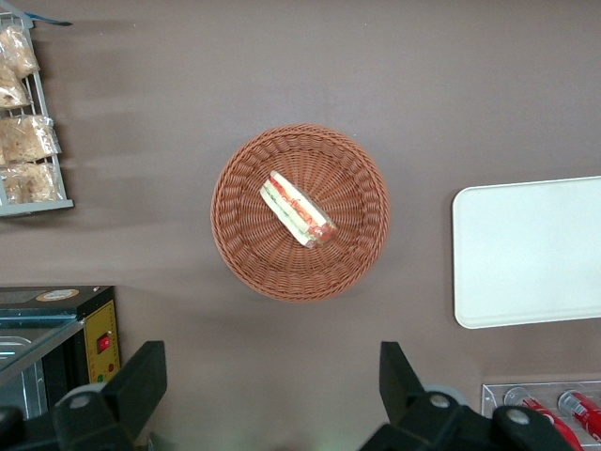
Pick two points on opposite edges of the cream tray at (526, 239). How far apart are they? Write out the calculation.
True size: about 25.2 cm
Edges: (522, 183), (534, 323)
Size in the image = sqrt((534 - 522)^2 + (323 - 183)^2) = 141 px
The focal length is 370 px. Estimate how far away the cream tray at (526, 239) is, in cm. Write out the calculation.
Depth = focal length * true size / size in the image = 370 * 25.2 / 141 = 66.1 cm
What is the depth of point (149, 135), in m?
0.598
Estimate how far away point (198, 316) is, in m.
0.647
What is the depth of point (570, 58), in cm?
59.4
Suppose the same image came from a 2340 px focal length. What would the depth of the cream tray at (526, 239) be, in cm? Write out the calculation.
Depth = focal length * true size / size in the image = 2340 * 25.2 / 141 = 418.2 cm
